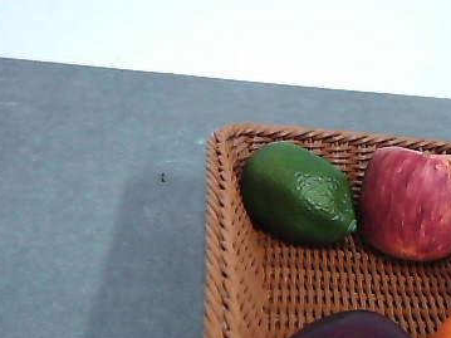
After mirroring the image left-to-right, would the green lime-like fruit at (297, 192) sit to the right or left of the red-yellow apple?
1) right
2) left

1) right

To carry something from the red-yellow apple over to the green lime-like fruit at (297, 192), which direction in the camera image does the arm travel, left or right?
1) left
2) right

1) left

